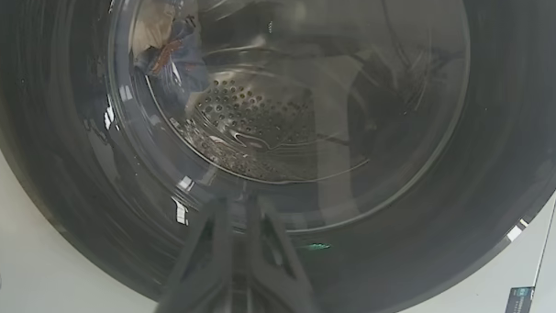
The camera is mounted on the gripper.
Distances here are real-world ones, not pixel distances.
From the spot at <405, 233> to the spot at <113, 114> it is 0.287m.
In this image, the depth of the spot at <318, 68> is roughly 0.387m.
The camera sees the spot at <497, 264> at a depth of 0.447m.
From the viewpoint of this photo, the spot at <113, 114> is 0.399m away.
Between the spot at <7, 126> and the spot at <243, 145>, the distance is 0.202m.
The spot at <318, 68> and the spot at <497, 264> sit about 0.262m from each other.
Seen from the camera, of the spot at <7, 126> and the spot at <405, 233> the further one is the spot at <405, 233>.
